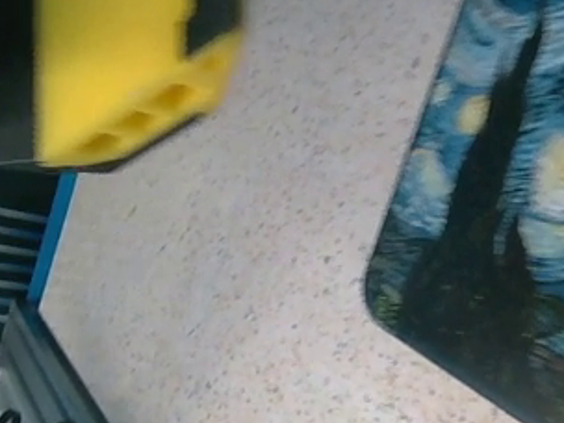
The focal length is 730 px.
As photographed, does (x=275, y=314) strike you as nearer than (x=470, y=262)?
No

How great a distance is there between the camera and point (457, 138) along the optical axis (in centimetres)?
20.6

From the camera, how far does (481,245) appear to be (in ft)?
0.626

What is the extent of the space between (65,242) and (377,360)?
430 millimetres

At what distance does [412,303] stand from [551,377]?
52mm

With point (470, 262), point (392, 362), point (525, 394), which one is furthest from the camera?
point (392, 362)

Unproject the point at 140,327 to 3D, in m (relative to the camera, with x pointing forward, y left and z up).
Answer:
(0.526, 0.099, -0.082)

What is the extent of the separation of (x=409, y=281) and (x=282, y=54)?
0.845ft

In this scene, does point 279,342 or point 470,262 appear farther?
point 279,342

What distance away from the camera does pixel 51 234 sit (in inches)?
28.95

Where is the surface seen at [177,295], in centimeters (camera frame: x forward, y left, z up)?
(48.9, 6.8, -5.6)

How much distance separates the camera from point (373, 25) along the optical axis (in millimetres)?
374

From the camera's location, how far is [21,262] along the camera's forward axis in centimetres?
76.8

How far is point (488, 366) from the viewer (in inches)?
7.09

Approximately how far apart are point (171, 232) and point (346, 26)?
198 millimetres

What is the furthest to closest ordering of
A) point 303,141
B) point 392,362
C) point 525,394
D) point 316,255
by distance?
point 303,141, point 316,255, point 392,362, point 525,394

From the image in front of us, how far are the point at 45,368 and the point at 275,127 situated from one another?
352 millimetres

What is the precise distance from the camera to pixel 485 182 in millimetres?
194

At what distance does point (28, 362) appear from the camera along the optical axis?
2.275 ft

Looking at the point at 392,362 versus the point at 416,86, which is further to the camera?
the point at 416,86

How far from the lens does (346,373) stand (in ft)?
1.107

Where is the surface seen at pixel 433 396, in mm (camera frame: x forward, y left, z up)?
(290, -62, -76)

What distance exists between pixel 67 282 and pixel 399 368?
42.3cm
